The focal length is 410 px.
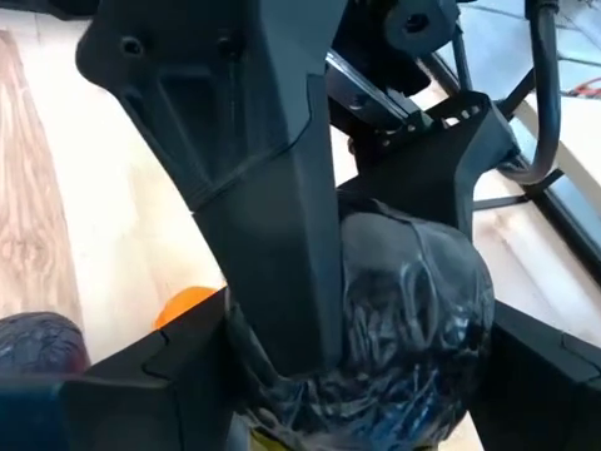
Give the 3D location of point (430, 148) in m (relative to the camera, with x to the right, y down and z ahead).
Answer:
(0.038, -0.023, 0.120)

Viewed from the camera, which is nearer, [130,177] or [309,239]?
[309,239]

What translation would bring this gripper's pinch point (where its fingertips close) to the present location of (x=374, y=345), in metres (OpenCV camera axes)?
(0.000, 0.001, -0.041)

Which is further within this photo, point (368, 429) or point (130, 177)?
point (130, 177)

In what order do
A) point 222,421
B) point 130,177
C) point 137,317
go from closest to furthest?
point 222,421 < point 137,317 < point 130,177

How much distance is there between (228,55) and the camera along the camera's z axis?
0.063m

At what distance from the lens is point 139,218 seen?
0.944 ft

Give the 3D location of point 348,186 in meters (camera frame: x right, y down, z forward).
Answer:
(0.016, -0.013, 0.134)

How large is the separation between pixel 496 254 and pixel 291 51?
38.6cm

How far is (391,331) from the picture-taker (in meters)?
0.069

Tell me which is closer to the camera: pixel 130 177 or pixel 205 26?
pixel 205 26

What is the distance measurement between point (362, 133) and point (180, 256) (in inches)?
7.21

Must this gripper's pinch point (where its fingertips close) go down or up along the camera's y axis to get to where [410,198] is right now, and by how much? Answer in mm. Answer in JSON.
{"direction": "up", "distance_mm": 27}

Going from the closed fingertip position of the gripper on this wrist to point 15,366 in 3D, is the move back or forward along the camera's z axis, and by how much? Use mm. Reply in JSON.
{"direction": "forward", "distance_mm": 60}

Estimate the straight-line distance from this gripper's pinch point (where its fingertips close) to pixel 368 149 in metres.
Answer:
0.053

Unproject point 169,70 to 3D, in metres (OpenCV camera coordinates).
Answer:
(-0.021, -0.025, 0.067)

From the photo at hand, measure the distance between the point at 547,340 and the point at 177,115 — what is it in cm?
7.4

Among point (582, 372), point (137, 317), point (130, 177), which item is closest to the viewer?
point (582, 372)

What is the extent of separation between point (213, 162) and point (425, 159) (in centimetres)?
7.4

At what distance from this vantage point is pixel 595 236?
0.442 m

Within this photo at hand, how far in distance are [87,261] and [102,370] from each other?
0.223m

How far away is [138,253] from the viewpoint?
0.892 feet

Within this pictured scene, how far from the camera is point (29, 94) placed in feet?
1.049

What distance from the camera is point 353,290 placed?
70 mm

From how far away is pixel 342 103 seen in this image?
13.0 cm

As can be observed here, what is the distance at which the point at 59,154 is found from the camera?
0.972 feet
